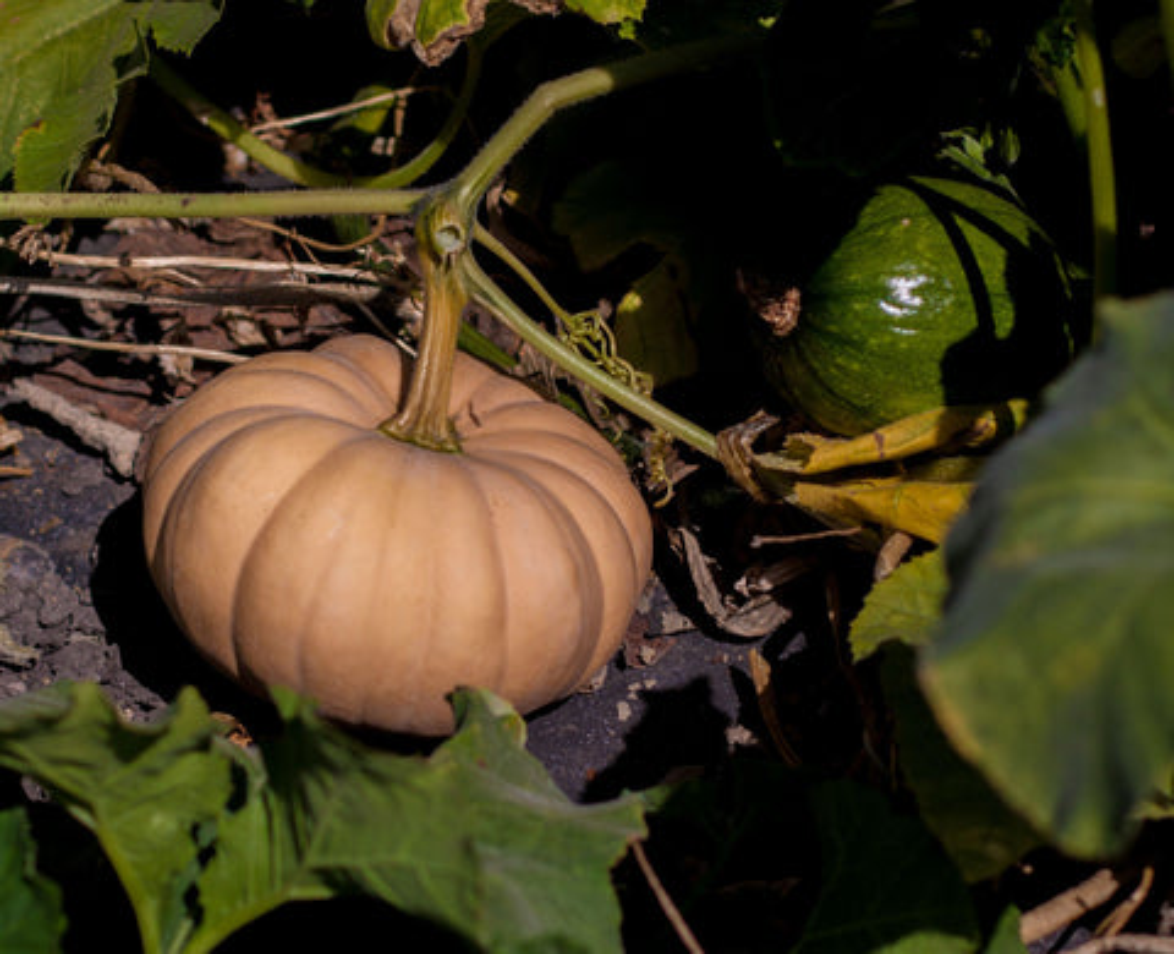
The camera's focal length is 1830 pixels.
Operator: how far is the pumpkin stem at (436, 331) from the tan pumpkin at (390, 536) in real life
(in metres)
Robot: Roughly 0.134 metres
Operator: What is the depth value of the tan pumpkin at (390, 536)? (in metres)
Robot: Roughly 0.850 metres
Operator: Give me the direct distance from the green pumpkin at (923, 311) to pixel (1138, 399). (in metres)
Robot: Roughly 0.341 metres
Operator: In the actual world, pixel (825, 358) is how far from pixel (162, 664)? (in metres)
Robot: Roughly 0.389 metres
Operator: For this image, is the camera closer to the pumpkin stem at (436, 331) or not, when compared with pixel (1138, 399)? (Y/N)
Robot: N
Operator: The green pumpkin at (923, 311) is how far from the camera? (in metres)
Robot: Roughly 0.965 metres
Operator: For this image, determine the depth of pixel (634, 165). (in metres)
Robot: Roughly 1.106 metres
